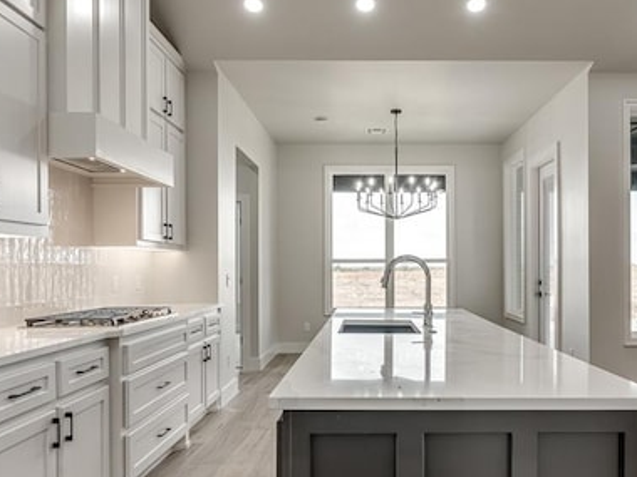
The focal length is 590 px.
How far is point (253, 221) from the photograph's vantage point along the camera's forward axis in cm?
704

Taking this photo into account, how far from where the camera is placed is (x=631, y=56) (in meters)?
4.92

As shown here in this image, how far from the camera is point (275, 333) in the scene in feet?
26.2

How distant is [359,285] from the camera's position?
26.9 feet

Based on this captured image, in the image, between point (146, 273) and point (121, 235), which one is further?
point (146, 273)

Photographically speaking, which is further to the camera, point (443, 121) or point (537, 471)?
point (443, 121)

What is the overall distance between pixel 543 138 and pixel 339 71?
2.51 m

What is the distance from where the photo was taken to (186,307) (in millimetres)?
4509

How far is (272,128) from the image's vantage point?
7424 mm

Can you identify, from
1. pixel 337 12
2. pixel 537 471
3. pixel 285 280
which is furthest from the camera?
pixel 285 280

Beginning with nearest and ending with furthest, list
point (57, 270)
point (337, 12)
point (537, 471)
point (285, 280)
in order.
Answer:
point (537, 471)
point (57, 270)
point (337, 12)
point (285, 280)

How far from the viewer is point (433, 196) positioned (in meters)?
6.50

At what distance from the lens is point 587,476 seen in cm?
140

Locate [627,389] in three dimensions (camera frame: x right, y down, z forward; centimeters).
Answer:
(77, 37, 141)

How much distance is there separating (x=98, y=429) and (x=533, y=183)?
218 inches

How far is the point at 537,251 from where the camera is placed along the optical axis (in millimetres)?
6673

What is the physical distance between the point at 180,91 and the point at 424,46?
2.00m

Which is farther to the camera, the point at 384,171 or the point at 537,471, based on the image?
the point at 384,171

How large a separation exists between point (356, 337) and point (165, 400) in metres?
1.53

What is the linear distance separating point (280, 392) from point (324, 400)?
12 cm

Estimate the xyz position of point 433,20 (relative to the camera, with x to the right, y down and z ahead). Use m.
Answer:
(0.89, -1.66, 4.59)

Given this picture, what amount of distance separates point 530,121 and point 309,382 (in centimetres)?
607

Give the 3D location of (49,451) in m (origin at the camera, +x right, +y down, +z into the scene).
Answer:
(-1.04, 0.83, 2.33)
